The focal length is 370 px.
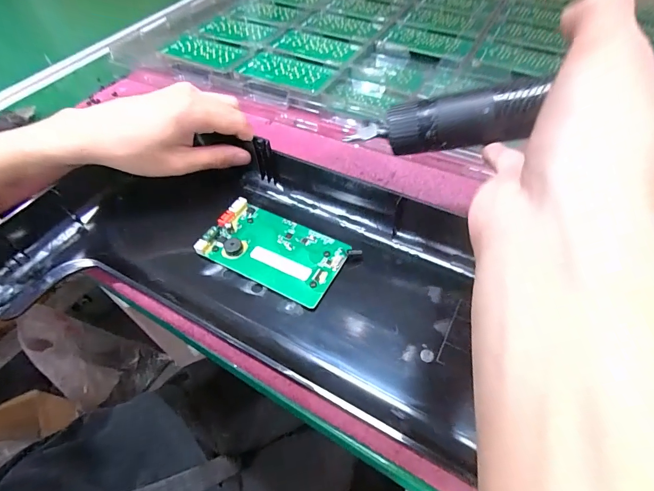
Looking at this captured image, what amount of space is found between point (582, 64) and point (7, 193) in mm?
382

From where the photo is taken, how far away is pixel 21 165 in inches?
10.94

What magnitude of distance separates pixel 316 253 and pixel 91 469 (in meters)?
0.316

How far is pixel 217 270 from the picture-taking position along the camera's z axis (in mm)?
277

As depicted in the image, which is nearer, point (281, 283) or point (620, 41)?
point (620, 41)

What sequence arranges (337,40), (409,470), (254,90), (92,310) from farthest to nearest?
1. (92,310)
2. (337,40)
3. (254,90)
4. (409,470)

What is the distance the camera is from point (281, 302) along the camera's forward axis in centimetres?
25.9

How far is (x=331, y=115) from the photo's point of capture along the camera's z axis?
38.5 centimetres

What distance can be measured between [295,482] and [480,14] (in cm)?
67.0

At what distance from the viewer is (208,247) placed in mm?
286

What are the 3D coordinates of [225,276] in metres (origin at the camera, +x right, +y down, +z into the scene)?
(-0.076, 0.023, 0.275)

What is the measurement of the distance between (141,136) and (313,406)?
0.227 meters

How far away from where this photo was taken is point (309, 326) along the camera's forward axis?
0.250 metres

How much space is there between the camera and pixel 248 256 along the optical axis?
281 millimetres

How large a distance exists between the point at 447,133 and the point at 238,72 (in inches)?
11.07

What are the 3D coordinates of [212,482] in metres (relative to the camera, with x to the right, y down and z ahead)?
(-0.113, 0.234, 0.364)

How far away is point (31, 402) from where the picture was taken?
0.762 metres

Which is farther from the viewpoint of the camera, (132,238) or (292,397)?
(132,238)

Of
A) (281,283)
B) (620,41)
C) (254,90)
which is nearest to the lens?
(620,41)

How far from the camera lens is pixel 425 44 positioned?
452 millimetres

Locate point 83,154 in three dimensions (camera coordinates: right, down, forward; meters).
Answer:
(-0.181, -0.067, 0.274)

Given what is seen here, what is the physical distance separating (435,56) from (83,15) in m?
1.073

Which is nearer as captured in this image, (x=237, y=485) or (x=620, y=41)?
(x=620, y=41)
